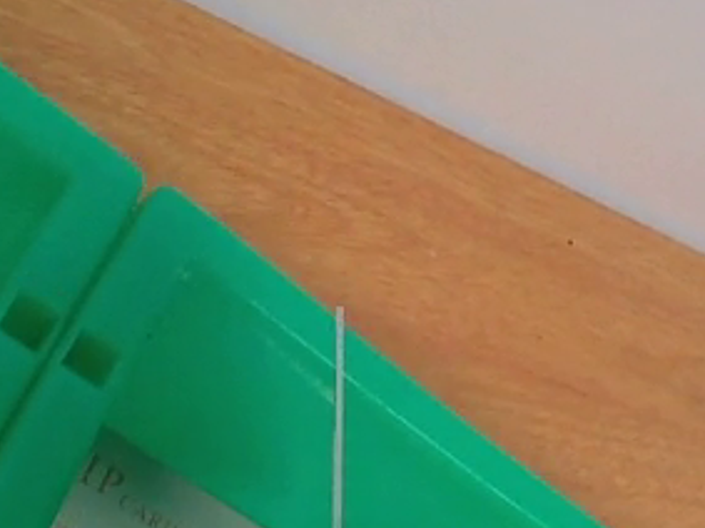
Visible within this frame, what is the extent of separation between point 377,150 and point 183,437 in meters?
0.156

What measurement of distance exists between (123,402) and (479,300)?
0.544 ft

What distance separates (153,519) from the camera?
19.4 centimetres

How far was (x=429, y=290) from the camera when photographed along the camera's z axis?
1.024 feet

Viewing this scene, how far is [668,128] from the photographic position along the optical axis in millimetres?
371

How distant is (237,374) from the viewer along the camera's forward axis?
172mm

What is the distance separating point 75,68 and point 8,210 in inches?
4.36

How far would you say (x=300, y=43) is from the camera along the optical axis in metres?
0.318

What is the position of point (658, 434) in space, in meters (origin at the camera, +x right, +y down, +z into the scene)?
(0.114, 0.064, 0.364)

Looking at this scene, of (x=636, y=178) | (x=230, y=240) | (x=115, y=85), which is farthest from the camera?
(x=636, y=178)

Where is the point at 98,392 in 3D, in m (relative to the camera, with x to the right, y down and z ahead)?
(-0.035, 0.018, 0.132)

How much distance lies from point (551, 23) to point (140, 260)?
21.1cm

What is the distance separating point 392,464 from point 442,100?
0.196 meters

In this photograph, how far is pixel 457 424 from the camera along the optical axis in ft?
0.585

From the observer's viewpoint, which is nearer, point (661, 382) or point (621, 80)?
point (621, 80)

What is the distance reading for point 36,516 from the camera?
12.0 cm

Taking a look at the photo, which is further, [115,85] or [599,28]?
[599,28]

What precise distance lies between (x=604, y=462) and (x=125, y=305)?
0.236 metres

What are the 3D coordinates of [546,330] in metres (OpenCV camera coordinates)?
(0.068, 0.023, 0.344)

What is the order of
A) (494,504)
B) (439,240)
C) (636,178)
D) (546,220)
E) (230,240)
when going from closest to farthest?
1. (230,240)
2. (494,504)
3. (439,240)
4. (546,220)
5. (636,178)

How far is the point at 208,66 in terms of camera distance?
289 millimetres

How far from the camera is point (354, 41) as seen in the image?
1.050 feet

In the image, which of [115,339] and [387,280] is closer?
[115,339]
